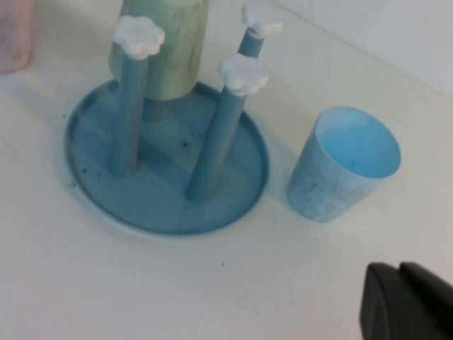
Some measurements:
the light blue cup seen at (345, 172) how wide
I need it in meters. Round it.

0.07

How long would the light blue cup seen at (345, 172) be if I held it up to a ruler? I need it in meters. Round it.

0.11

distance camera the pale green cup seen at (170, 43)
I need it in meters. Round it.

0.32

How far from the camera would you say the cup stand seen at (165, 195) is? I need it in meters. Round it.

0.37

